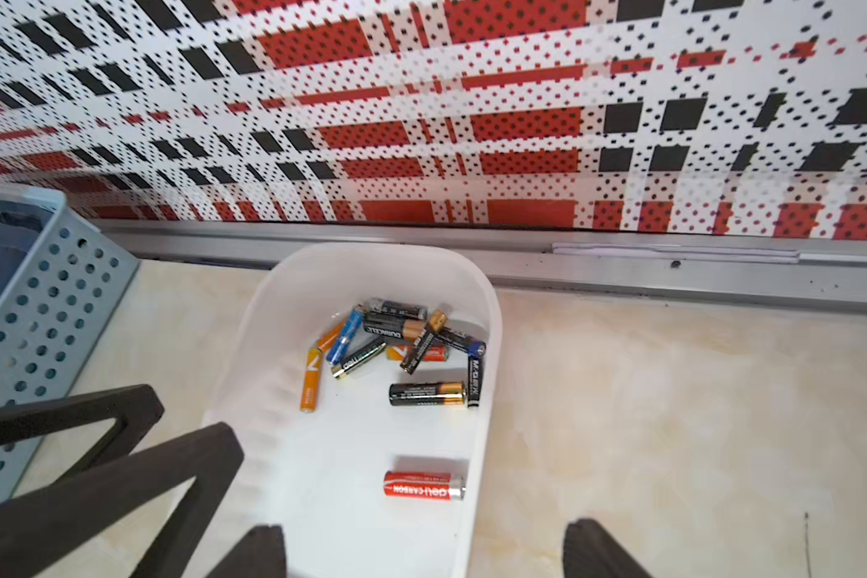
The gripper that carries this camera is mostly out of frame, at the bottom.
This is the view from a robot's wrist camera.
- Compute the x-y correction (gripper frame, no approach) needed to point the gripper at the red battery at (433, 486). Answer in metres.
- Right 0.007 m / down 0.105 m.
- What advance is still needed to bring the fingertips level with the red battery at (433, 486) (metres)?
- Approximately 0.118 m.
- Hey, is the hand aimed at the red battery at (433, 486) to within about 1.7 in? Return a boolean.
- false
